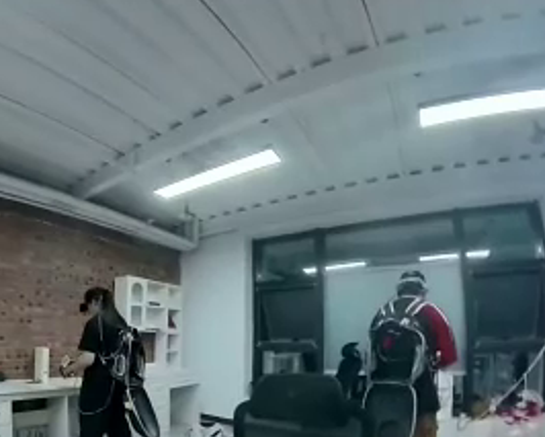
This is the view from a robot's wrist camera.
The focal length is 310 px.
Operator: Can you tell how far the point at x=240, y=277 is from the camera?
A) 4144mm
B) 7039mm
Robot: A)
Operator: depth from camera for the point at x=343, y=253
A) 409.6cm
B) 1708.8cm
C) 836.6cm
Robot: A)
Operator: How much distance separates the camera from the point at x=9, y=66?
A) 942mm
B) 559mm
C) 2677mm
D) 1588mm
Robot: D)
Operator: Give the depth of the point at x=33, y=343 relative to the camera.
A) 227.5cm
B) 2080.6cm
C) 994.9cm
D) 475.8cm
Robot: A)
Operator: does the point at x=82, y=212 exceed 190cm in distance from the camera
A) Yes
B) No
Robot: A)
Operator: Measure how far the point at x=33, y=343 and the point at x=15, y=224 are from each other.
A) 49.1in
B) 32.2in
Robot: A)
